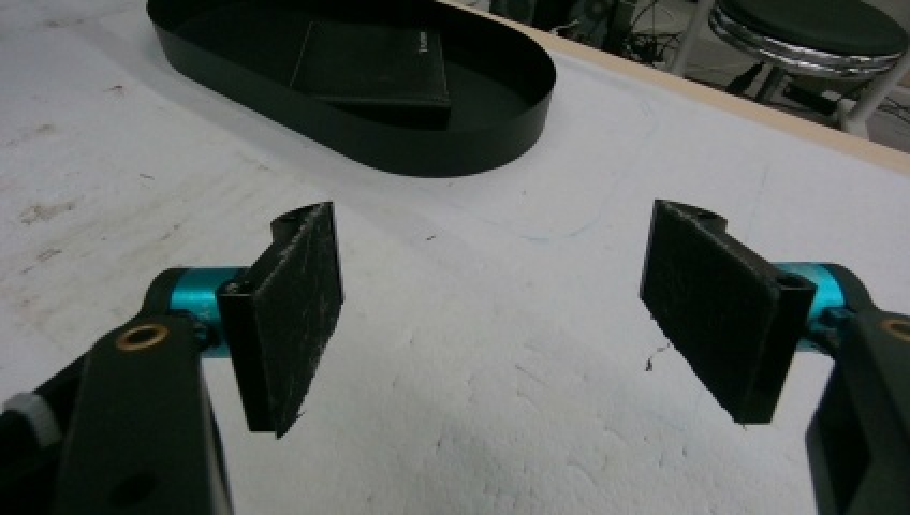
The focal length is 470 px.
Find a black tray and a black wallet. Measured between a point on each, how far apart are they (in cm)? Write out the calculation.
Black tray: at (228, 39), depth ≈ 34.8 cm
Black wallet: at (370, 67), depth ≈ 30.0 cm
Offset in the image plane ≈ 12.3 cm
Depth offset = 34.8 - 30.0 = 4.8 cm
Straight-line distance = √(offset in the image plane² + depth offset²) = √(12.3² + 4.8²) = 13.2 cm
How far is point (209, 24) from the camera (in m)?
0.357
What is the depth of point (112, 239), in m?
0.210
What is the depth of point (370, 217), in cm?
23.0
